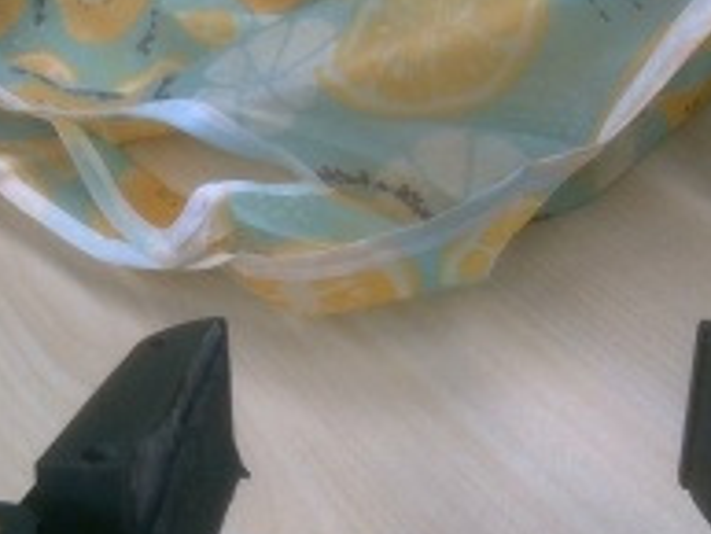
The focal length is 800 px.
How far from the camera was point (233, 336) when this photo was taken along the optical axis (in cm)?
20.2

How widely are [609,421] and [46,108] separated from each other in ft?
0.539

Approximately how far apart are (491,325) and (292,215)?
0.054m

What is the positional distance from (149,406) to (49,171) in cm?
17.0

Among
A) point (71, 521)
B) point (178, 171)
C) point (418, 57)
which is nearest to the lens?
point (71, 521)

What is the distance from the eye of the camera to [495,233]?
0.541ft

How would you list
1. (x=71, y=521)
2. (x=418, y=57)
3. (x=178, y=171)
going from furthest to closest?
(x=178, y=171)
(x=418, y=57)
(x=71, y=521)

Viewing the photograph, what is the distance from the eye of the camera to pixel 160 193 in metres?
0.218

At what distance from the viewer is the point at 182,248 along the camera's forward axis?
197 millimetres

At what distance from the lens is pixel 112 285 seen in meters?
0.218

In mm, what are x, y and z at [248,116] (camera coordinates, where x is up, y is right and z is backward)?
(34, -24, -187)

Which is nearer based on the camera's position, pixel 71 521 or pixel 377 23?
pixel 71 521

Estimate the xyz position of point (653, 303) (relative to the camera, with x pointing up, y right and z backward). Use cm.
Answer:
(-0.9, 7.0, -18.6)

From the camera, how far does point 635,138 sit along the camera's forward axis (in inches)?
7.64

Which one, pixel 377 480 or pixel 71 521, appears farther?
pixel 377 480

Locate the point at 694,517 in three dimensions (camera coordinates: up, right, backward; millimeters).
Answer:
(-51, 70, -159)

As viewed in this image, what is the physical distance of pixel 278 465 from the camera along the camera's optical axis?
0.181 meters

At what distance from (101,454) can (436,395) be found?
0.122 meters

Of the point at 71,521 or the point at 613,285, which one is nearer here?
the point at 71,521

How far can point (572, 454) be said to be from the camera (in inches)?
6.70

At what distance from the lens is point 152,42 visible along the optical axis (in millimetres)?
258

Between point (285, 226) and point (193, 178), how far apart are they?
0.146 feet

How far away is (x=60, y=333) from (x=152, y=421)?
15.0cm
